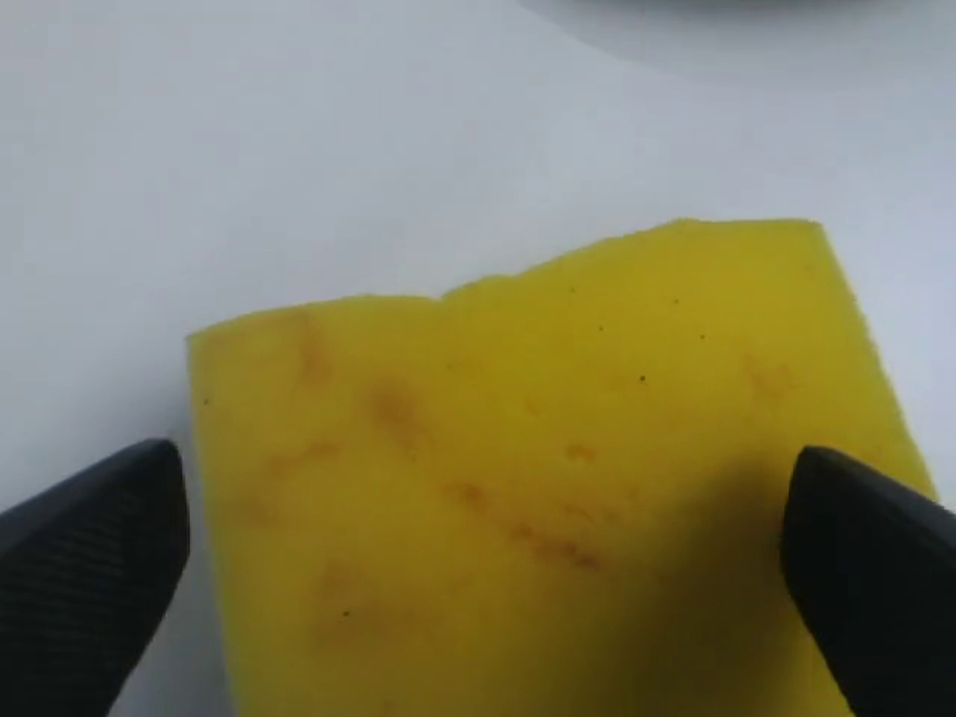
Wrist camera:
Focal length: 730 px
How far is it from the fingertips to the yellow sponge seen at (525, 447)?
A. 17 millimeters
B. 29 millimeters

A

